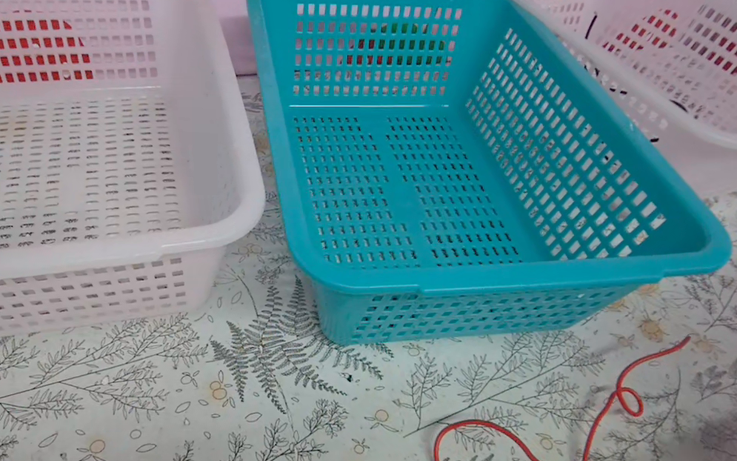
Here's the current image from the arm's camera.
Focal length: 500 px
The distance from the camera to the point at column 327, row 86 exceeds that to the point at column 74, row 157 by 5 in.
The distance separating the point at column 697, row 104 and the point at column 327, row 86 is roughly 17 in.
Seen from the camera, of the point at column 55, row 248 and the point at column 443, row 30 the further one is the point at column 443, row 30.
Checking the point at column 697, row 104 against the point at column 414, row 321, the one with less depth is the point at column 414, row 321.
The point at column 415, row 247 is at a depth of 17 in.
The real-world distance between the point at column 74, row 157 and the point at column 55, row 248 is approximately 9 in.
